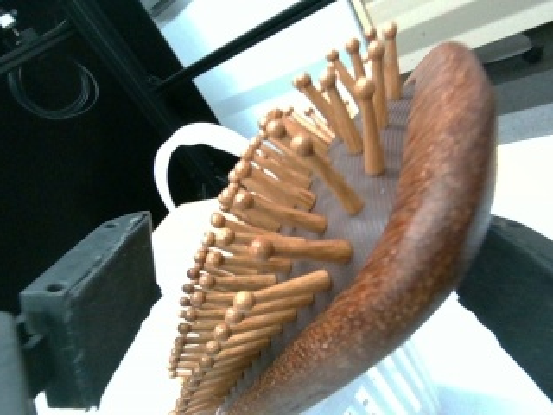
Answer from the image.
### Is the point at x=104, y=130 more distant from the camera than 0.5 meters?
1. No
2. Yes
2

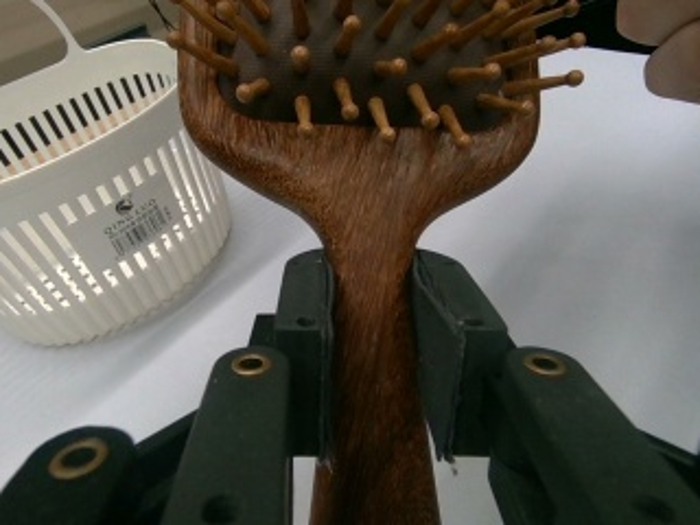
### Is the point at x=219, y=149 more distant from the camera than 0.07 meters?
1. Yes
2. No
1

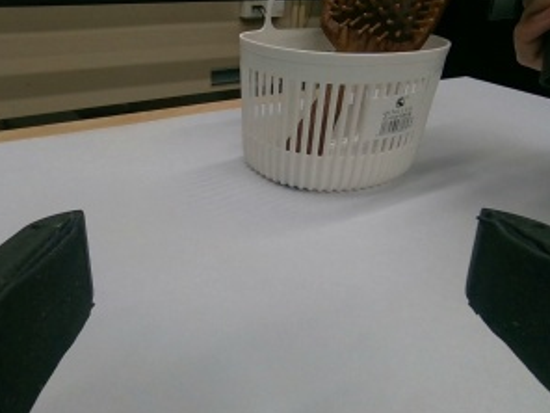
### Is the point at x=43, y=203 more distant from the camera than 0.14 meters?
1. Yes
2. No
1

